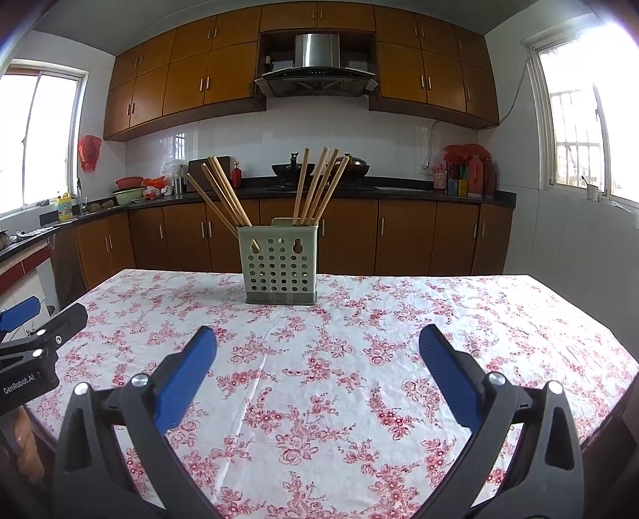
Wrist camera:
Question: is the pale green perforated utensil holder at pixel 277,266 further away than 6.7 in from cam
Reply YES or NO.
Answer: YES

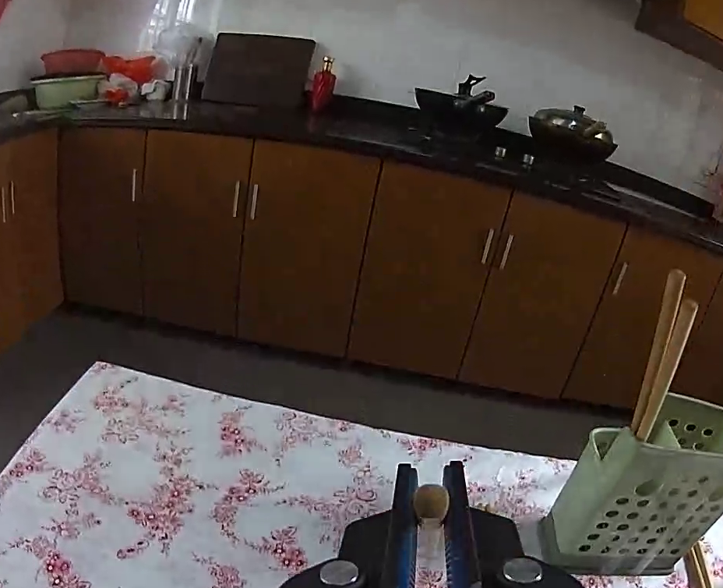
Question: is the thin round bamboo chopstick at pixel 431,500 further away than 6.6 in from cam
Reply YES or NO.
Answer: NO

